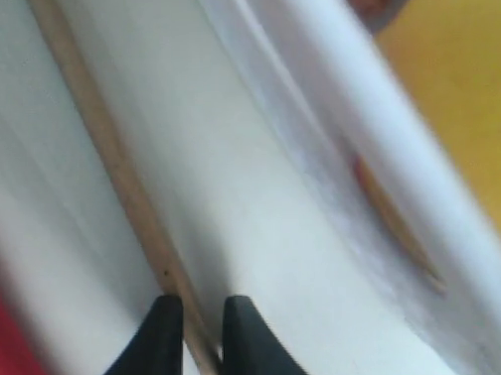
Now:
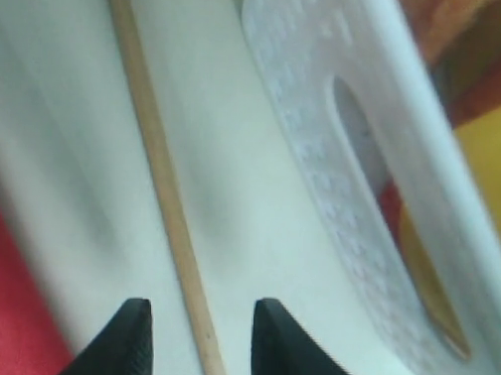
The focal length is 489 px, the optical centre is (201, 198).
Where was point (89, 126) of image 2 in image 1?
[17, 94]
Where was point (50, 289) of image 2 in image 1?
out of view
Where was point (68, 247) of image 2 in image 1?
[11, 232]
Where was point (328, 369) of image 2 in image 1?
on the gripper
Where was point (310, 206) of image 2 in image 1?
[280, 152]
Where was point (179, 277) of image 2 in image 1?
[140, 251]
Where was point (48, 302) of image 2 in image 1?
out of view
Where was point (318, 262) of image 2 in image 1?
[298, 215]
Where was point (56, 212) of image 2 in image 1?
out of view
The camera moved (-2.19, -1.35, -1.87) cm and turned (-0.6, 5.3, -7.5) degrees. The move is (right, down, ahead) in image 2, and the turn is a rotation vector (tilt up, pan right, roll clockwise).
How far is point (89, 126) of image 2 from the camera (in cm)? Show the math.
Same point in image 1: (17, 94)
Lens distortion: small
With the camera's turn undone = (17, 94) rotated by (0.6, -5.3, 7.5) degrees = (-21, 57)
Disparity in x = -21 − 89 = -110 px
Pixels from centre = -21 − 201 = -222 px
Depth = (focal length × move right − pixels from centre × move ahead) / disparity = (489 × (-2.19) − (-222) × (-1.87)) / (-110) = (-1070.91 − 415.14) / (-110) = -1486.05 / (-110) = 13.5 cm
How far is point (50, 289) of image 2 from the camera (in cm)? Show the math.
Same point in image 1: out of view, so can't triangulate
Estimated depth ≈ 13.6 cm
